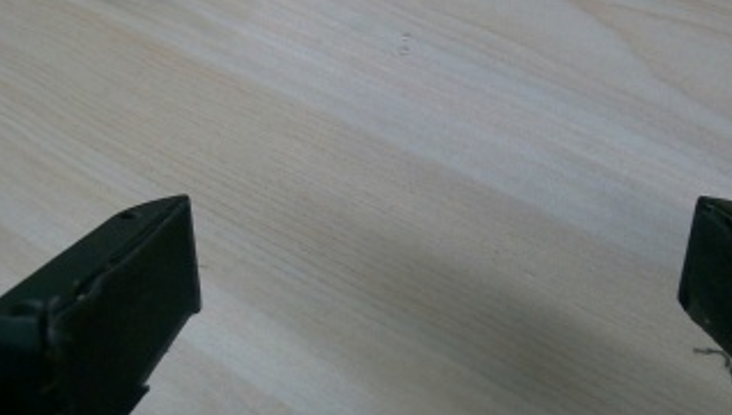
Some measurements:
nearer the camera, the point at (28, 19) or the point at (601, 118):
point at (601, 118)
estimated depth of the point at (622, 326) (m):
0.132
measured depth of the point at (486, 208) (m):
0.146
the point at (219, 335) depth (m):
0.152
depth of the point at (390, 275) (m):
0.147
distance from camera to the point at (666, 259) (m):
0.134
